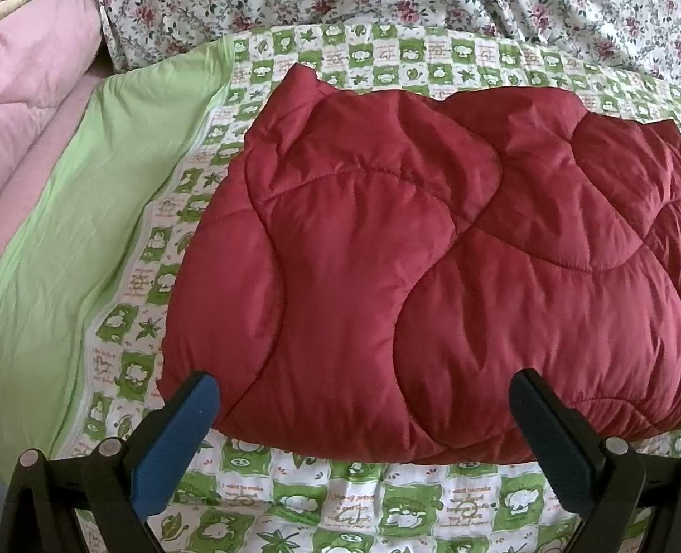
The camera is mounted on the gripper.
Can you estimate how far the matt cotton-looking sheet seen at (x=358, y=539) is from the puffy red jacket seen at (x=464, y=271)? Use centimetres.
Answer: That's roughly 18.7 cm.
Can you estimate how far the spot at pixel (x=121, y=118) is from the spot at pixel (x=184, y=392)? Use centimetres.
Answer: That's roughly 64.7 cm.
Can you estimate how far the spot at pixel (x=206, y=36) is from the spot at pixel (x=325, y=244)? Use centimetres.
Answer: That's roughly 55.3 cm.
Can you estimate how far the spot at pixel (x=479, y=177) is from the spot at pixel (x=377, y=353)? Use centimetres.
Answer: That's roughly 13.5 cm.
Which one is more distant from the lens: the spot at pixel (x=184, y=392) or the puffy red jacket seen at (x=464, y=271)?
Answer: That would be the puffy red jacket seen at (x=464, y=271).
